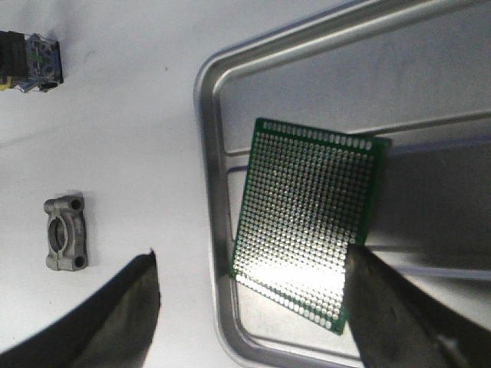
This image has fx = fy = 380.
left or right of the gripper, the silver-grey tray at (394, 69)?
The silver-grey tray at (394, 69)? right.
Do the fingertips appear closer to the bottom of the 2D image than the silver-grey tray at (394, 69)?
Yes.
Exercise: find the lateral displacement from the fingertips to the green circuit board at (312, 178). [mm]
Best guess: 26 millimeters to the right.
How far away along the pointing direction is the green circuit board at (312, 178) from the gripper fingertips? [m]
Roughly 0.049 meters ahead of the tips.
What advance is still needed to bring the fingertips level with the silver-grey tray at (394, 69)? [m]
The silver-grey tray at (394, 69): 0.044 meters.
